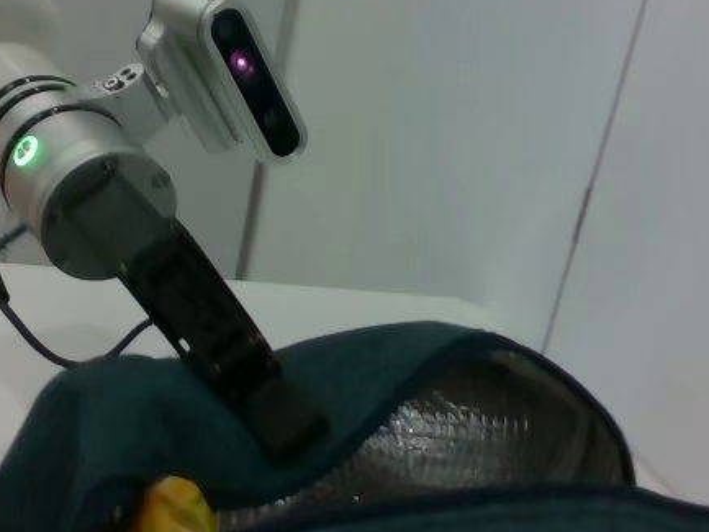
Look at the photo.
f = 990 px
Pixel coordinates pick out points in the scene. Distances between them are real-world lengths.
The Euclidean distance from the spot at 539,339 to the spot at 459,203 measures 177 mm.
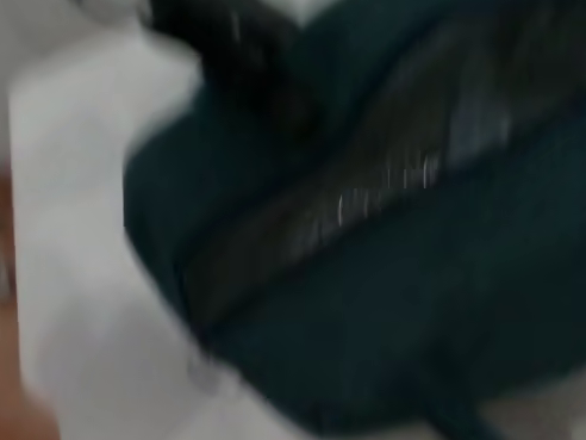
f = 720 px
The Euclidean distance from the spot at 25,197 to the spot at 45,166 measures 42 mm.
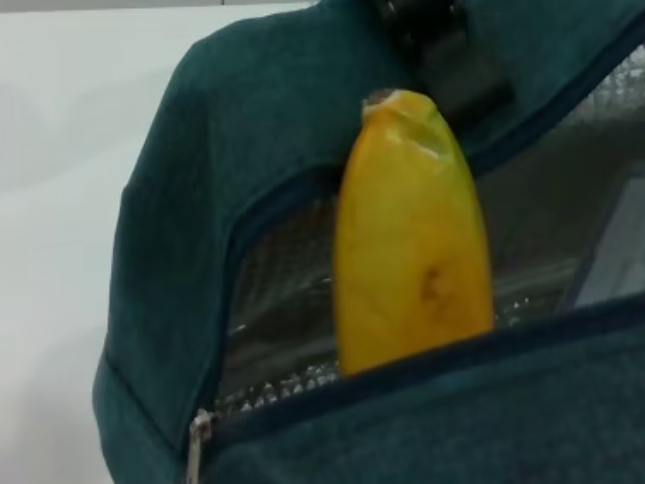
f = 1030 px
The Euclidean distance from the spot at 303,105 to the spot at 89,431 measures 210 mm.
